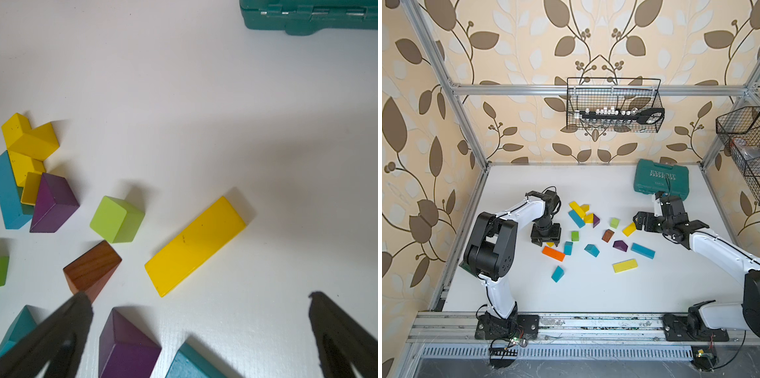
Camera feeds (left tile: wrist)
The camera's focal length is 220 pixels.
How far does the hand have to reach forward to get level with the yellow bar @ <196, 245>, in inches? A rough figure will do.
3 in.
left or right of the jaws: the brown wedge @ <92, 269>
Left.
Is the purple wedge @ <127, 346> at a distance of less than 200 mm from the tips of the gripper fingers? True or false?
True.
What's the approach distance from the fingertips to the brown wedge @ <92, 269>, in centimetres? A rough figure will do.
8 cm.
